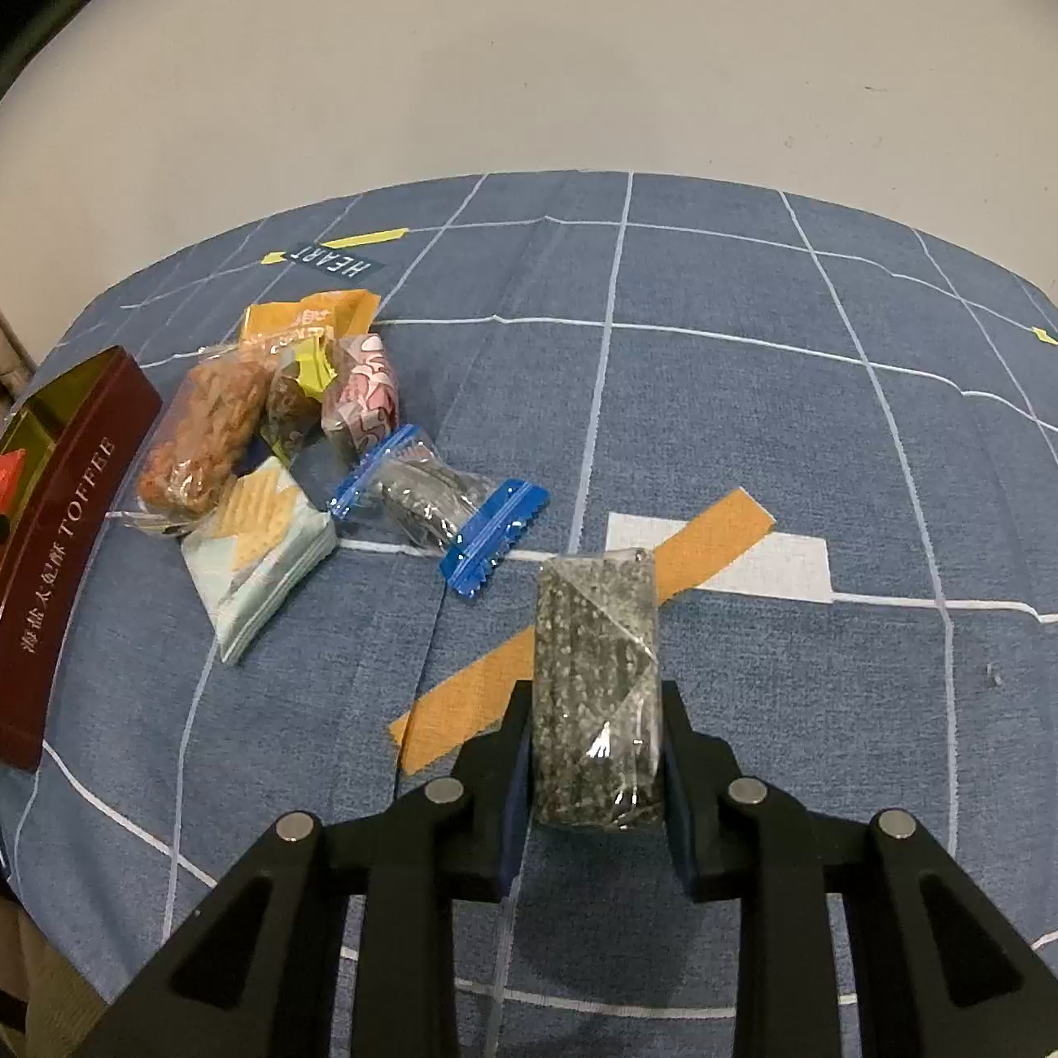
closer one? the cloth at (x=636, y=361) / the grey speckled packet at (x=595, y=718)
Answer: the grey speckled packet
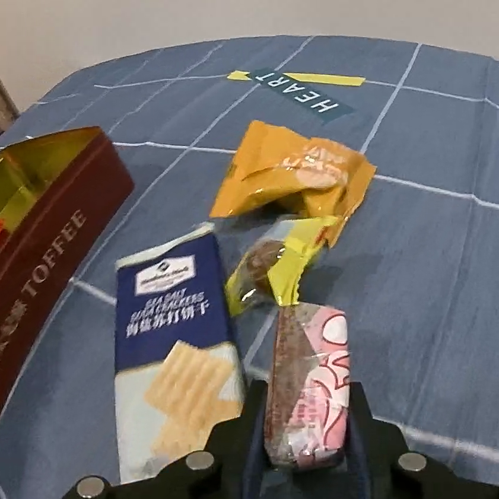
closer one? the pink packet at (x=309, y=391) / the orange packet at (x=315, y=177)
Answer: the pink packet
